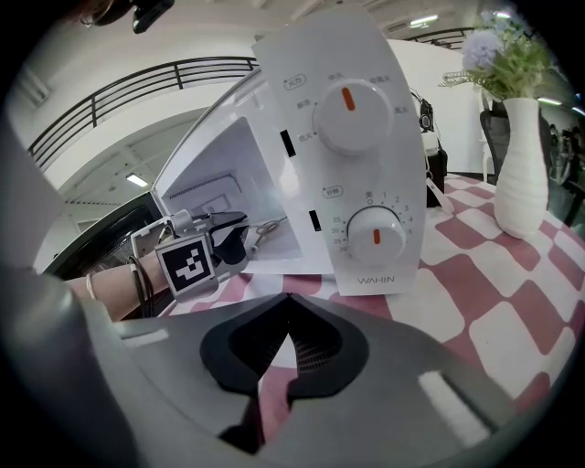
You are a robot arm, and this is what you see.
1. The surface at (225, 260) to the control panel at (352, 129), how far? Tell me briefly.
The surface at (225, 260) and the control panel at (352, 129) are 0.199 m apart.
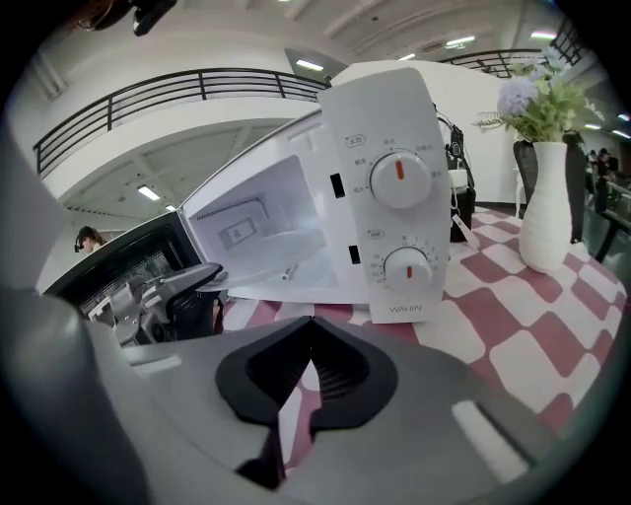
2. The microwave at (295, 196) to the surface at (229, 206), how far? Tell me briefly.
The microwave at (295, 196) and the surface at (229, 206) are 0.197 m apart.
